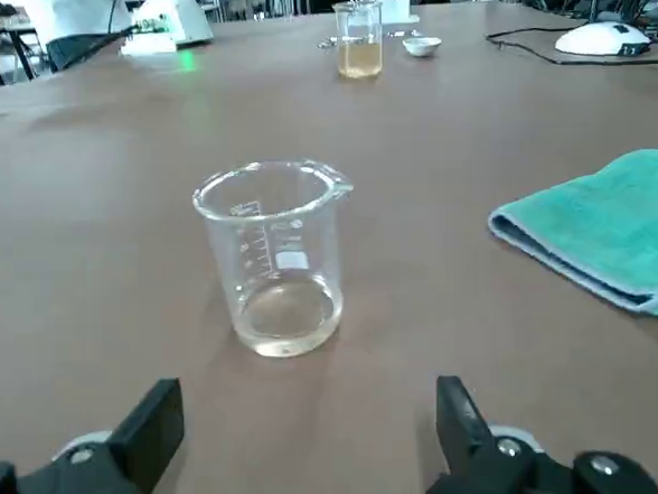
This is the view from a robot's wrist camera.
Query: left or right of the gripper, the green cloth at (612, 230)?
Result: Right, no doubt.
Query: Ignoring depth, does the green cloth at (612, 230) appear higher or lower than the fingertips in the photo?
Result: In the photo, the green cloth at (612, 230) appears higher than the fingertips.
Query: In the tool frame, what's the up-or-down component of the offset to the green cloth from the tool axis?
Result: Estimate: 4.3 cm up.
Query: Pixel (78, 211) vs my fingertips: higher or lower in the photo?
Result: Pixel (78, 211) is higher in the photo.
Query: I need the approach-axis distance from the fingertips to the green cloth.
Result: I'd say 9.1 cm.
